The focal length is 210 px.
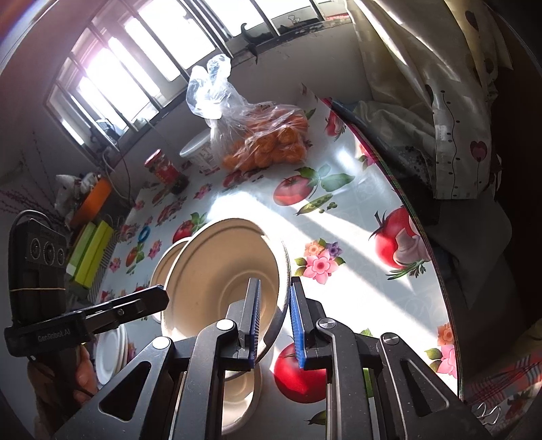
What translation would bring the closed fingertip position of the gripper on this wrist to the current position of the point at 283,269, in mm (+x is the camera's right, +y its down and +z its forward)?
(6, -14, -11)

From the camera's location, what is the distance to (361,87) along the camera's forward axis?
457 mm

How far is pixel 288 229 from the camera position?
0.28m

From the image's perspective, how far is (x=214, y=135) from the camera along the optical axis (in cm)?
39.9

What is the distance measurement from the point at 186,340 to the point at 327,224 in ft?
0.71

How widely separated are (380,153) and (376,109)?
19.4 cm

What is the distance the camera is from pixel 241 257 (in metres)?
0.18

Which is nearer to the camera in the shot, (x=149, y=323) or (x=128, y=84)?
(x=149, y=323)

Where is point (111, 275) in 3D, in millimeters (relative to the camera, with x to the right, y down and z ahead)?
(-514, 145, 517)

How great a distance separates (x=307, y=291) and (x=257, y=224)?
4.30 inches

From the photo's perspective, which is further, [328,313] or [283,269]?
[328,313]

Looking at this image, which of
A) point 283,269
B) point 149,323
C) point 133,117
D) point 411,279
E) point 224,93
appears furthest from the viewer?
point 133,117

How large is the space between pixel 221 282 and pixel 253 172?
0.924 feet

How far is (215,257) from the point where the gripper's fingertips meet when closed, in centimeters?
8.0

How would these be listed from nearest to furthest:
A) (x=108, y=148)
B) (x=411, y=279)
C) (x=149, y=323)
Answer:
1. (x=411, y=279)
2. (x=149, y=323)
3. (x=108, y=148)

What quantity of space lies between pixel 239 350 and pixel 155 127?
735mm

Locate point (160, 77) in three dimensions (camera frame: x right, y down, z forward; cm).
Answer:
(-37.2, -51.7, 48.7)

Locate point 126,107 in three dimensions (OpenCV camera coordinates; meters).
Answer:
(-0.511, -0.435, 0.512)

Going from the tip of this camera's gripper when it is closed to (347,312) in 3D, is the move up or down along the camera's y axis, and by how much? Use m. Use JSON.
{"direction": "down", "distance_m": 0.044}

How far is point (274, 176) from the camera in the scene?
1.218ft

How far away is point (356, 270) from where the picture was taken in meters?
0.20

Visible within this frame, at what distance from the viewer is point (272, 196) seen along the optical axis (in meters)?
0.34

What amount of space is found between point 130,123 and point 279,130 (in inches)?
23.32

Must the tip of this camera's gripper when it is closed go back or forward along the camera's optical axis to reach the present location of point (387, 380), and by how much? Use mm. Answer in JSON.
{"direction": "back", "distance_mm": 80}

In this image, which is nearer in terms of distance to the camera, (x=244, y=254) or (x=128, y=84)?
(x=244, y=254)

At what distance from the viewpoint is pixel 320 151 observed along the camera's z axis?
350 mm

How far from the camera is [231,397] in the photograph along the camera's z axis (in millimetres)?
175
